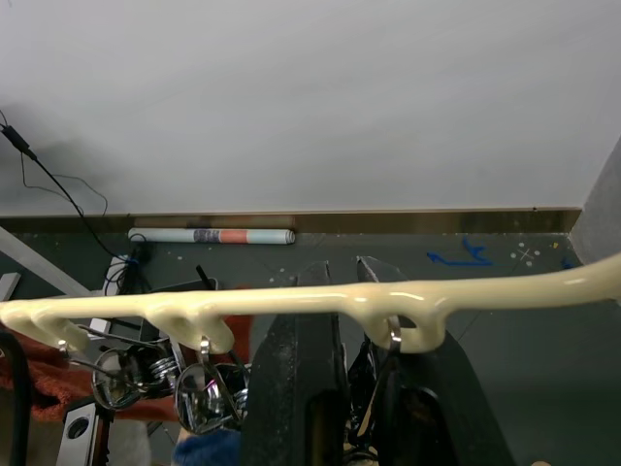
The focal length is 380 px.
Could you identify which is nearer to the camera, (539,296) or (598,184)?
(539,296)

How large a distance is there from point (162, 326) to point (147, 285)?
1.167 m

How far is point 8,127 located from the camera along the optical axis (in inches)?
32.47

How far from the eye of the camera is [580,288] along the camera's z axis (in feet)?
0.208

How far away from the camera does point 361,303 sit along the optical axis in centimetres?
6.1

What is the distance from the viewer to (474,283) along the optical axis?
0.064 metres

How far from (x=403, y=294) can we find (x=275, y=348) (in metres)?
0.024

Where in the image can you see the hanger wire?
[290,302]

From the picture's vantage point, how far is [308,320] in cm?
7.0

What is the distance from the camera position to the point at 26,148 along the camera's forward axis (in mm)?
855

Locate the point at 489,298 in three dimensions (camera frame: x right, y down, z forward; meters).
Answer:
(0.030, 0.011, 0.063)

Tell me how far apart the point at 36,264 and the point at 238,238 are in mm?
531

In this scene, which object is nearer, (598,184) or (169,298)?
(169,298)

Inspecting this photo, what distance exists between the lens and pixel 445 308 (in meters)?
0.062

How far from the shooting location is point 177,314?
6.5 cm

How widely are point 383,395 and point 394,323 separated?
0.014 m

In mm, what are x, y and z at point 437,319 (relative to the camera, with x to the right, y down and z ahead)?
(21, 15, 62)
